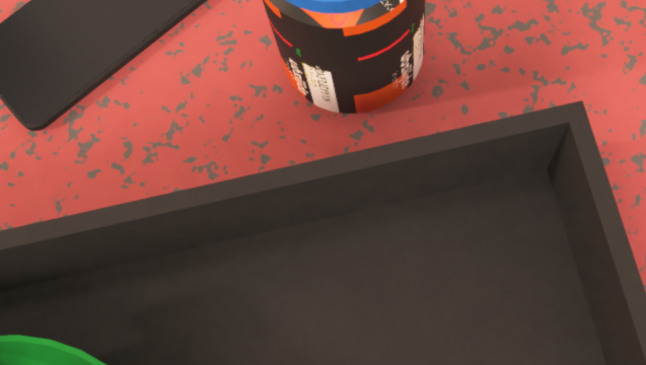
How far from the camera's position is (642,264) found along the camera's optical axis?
1.480ft

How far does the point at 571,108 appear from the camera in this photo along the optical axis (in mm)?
404

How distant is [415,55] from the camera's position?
46.4 cm

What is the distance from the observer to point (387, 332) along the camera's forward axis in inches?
17.77

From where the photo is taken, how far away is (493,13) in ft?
1.666

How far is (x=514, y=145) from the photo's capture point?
41.9 cm

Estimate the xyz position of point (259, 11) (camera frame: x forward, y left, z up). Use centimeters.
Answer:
(52.5, 4.0, 10.8)

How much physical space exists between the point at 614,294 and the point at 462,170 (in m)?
0.102

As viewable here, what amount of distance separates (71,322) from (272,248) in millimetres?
120

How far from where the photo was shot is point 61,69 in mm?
516

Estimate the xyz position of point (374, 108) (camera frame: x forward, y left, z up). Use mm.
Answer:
(488, -31, 44)

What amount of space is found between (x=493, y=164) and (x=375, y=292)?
0.096 m

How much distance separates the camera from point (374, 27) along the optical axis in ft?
1.303

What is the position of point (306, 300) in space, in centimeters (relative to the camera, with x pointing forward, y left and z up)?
(46.2, 0.9, -6.6)

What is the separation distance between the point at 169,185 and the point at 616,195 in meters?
0.261

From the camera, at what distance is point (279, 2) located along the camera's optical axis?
39.5 centimetres
